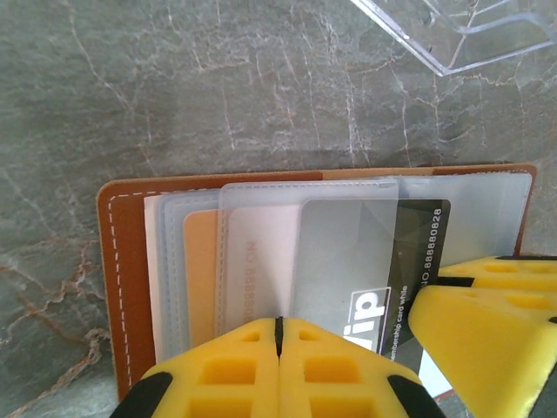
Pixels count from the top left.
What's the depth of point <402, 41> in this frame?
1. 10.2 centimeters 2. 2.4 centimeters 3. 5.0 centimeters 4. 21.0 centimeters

1. 10.2 centimeters

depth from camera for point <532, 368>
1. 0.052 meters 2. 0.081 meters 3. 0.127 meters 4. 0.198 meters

2. 0.081 meters

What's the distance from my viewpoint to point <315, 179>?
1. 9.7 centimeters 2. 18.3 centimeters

1. 9.7 centimeters

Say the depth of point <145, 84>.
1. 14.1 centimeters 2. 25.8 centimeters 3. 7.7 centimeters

3. 7.7 centimeters

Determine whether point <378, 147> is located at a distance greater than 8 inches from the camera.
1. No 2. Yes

1. No

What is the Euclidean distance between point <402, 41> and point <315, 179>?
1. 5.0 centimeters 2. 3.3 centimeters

1. 5.0 centimeters

